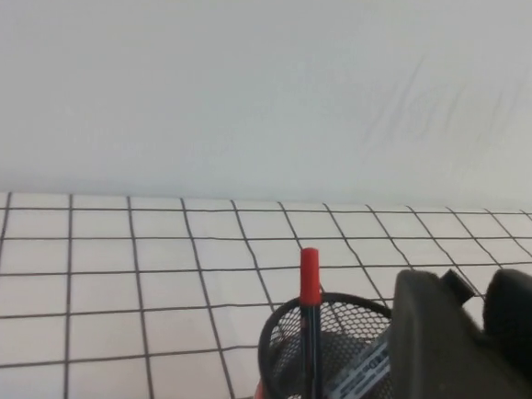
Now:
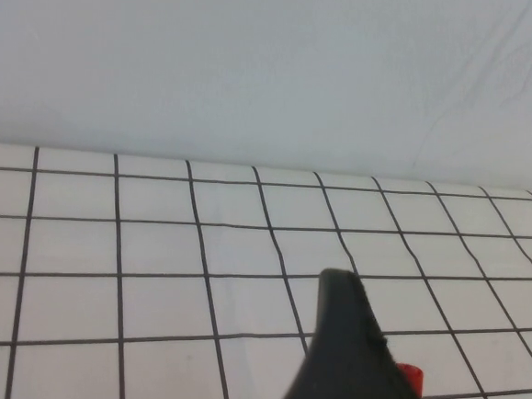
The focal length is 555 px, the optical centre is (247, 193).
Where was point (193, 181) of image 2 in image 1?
[186, 211]
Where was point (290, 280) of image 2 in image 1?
[261, 271]
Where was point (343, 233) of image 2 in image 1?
[300, 240]
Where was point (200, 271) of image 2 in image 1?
[195, 268]
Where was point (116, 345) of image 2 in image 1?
[138, 313]
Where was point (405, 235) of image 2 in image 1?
[348, 240]
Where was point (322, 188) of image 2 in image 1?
[283, 211]
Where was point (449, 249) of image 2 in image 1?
[382, 248]
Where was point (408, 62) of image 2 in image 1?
[334, 114]
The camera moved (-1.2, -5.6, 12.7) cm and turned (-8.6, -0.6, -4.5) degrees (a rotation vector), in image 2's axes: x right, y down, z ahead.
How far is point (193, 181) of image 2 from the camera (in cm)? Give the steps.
Same point in image 1: (186, 211)
Lens distortion: small
Without the rotation = (186, 211) rotated by (8.6, 0.6, 4.5) degrees = (194, 123)
Parallax in y = 123 - 181 = -58 px
Pixels from centre = 123 - 193 = -70 px
Depth = (focal length · move down - pixels from centre · move ahead) / parallax = (555 · (-5.6) - (-70) · 12.7) / (-58) = (-3108 - (-889)) / (-58) = -2219 / (-58) = 38.3 cm
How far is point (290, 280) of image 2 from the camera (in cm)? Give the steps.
Same point in image 1: (261, 271)
Lens distortion: small
Without the rotation = (261, 271) rotated by (8.6, 0.6, 4.5) degrees = (264, 188)
Parallax in y = 188 - 280 = -92 px
Pixels from centre = 188 - 193 = -5 px
Depth = (focal length · move down - pixels from centre · move ahead) / parallax = (555 · (-5.6) - (-5) · 12.7) / (-92) = (-3108 - (-63.5)) / (-92) = -3044.5 / (-92) = 33.1 cm
